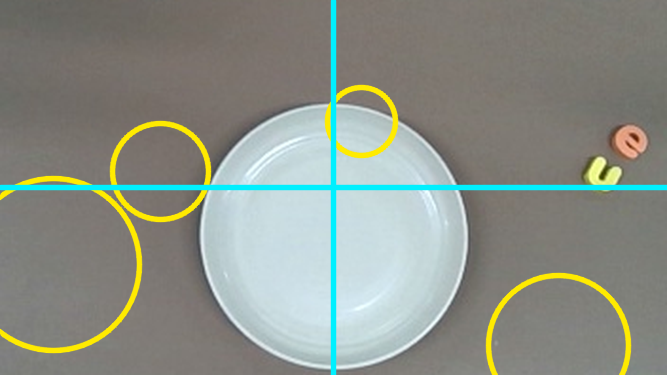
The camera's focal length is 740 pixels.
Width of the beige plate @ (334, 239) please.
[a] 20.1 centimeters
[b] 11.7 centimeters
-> [a] 20.1 centimeters
